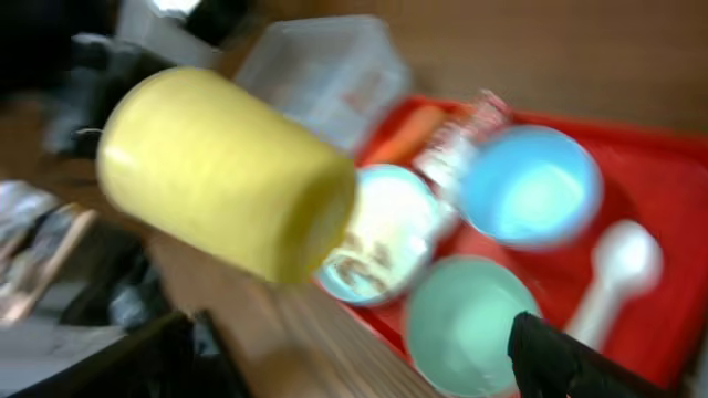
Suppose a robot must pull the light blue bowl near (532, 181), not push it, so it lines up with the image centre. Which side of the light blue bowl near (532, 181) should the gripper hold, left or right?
left
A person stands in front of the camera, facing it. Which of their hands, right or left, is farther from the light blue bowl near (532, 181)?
right
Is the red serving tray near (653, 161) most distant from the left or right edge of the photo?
left
